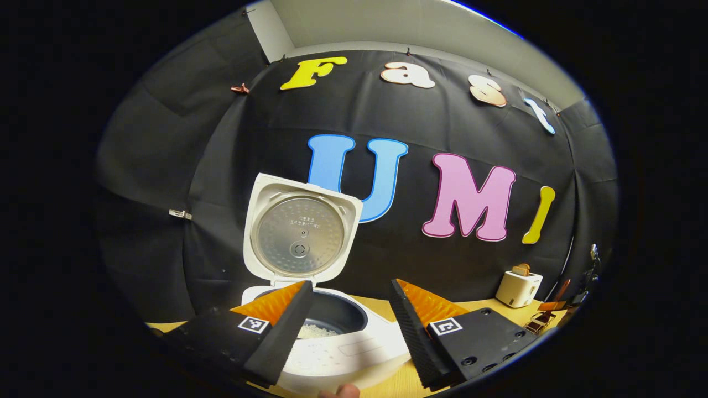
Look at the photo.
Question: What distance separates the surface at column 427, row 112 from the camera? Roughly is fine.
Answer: 54 cm

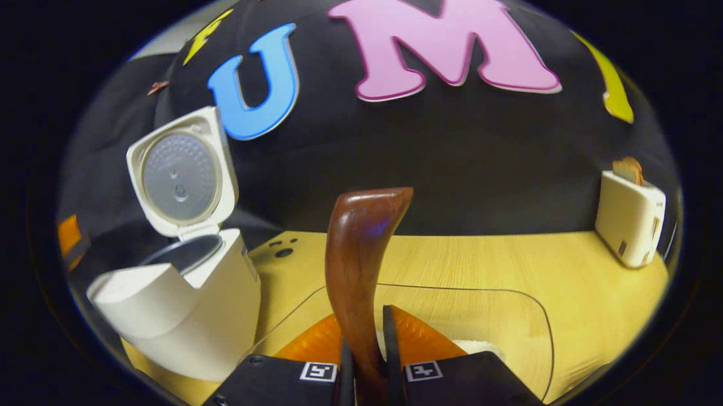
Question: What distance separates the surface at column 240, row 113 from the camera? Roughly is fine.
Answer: 40 cm

